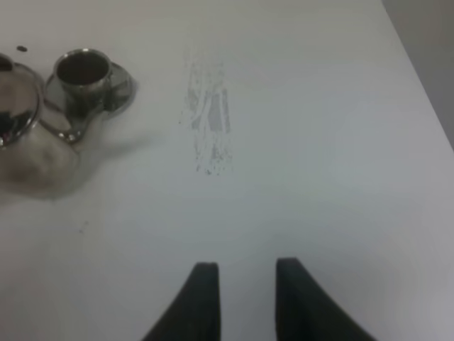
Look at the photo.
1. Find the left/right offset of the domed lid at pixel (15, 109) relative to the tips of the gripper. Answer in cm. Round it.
left by 17 cm
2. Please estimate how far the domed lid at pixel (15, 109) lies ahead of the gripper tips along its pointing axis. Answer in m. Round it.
about 0.23 m
